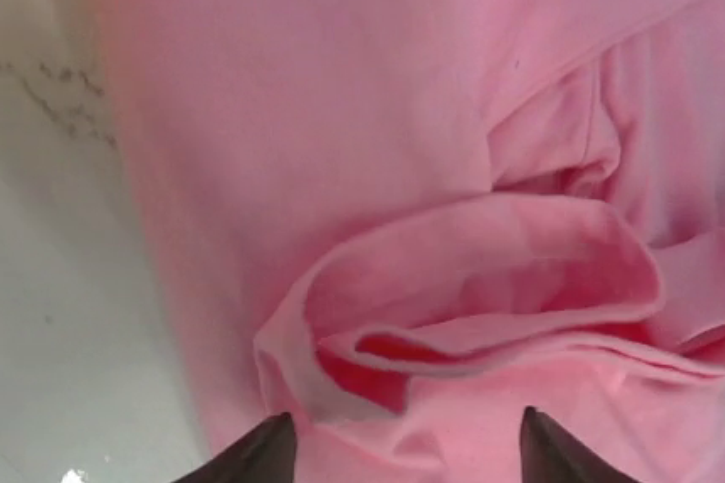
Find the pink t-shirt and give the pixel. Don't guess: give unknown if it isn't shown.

369,102

